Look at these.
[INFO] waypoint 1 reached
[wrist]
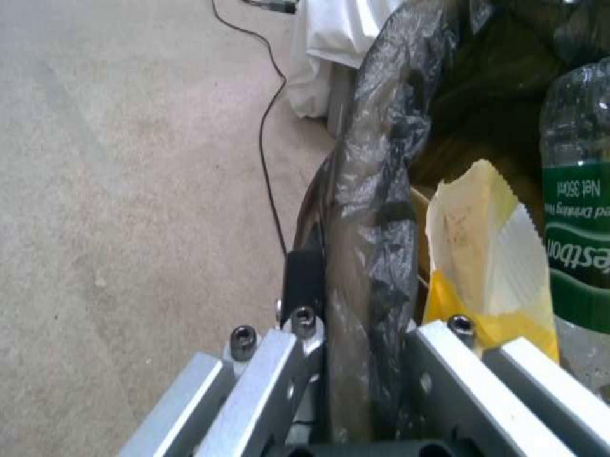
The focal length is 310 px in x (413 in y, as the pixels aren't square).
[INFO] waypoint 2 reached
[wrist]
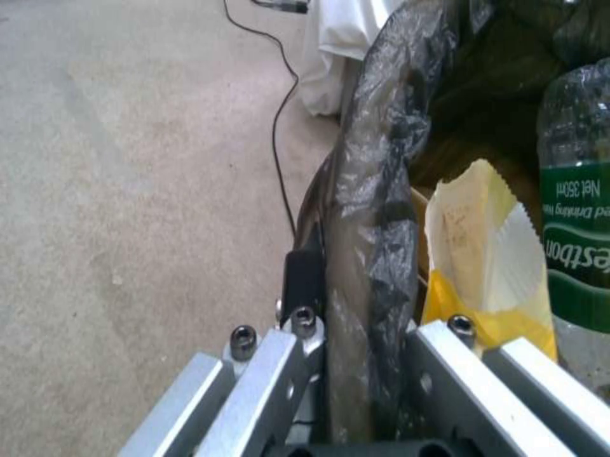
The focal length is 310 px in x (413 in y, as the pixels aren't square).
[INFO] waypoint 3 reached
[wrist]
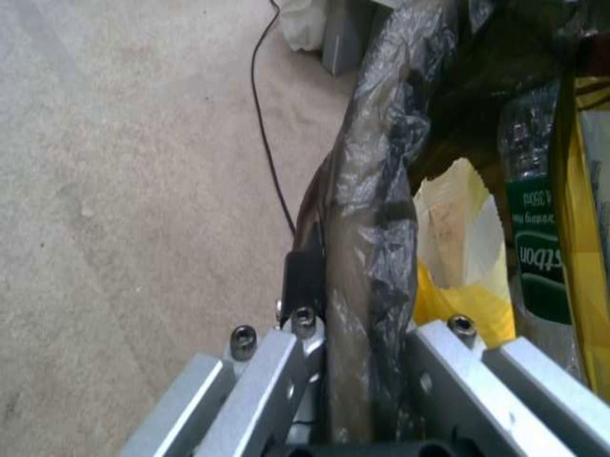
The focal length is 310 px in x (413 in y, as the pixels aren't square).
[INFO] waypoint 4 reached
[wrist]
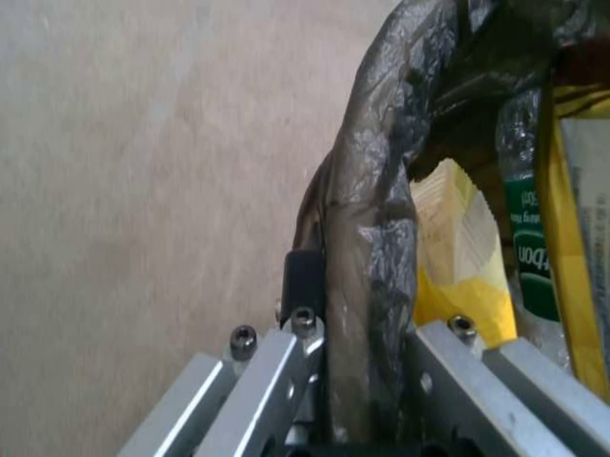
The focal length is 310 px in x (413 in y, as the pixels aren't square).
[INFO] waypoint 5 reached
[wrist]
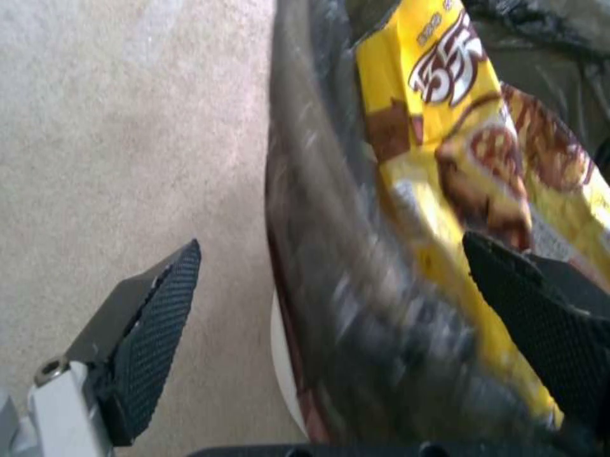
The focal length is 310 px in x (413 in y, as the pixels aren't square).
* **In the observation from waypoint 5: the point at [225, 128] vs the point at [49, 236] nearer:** point at [49, 236]
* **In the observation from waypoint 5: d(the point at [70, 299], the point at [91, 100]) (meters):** 0.173
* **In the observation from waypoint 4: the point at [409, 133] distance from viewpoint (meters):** 0.125
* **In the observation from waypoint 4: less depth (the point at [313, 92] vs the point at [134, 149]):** point at [134, 149]
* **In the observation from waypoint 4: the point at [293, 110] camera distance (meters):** 0.660
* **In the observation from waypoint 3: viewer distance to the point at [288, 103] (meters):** 0.769
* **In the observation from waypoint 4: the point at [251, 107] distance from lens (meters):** 0.635
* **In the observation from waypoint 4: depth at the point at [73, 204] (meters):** 0.447
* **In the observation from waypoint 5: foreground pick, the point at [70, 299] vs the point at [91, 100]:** point at [70, 299]
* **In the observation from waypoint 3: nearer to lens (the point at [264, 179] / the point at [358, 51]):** point at [264, 179]
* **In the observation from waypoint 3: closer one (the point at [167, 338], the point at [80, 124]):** point at [167, 338]
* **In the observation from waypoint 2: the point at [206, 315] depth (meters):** 0.506
